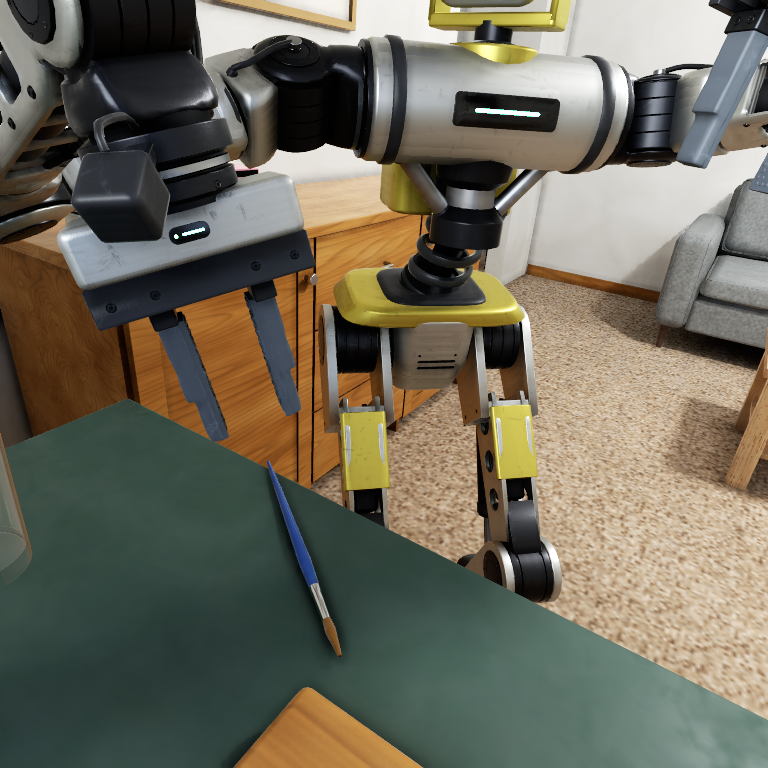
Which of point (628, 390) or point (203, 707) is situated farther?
point (628, 390)

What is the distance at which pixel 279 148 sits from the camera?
605 mm

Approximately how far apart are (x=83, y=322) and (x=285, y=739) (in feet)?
2.992

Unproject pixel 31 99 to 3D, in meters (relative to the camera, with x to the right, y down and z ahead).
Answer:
(-0.167, -0.135, 0.265)

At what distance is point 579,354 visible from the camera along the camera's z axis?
9.115 ft

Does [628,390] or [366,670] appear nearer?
[366,670]

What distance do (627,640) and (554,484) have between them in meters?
0.580

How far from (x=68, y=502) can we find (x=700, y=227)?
3092 mm

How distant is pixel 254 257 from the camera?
0.923ft

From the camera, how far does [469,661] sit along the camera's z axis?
1.182 ft

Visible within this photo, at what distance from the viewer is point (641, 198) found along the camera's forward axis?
3.485 metres

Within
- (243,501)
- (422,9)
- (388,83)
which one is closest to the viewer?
(243,501)

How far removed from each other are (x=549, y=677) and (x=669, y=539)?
57.50 inches

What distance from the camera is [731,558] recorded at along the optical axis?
1.550 m

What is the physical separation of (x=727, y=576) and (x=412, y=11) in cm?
210.9

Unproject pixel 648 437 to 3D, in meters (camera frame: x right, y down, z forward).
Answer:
(0.996, 0.201, 2.104)

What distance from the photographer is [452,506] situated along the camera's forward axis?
1666 millimetres

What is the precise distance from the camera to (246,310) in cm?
117.4

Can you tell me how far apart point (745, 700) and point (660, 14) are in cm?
343.8

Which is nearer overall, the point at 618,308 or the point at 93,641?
the point at 93,641

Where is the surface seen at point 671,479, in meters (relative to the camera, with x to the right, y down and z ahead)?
(0.962, 0.319, 1.869)

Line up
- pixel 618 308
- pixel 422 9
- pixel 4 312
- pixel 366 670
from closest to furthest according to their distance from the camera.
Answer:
pixel 366 670 → pixel 4 312 → pixel 422 9 → pixel 618 308

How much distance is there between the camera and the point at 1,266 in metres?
1.095
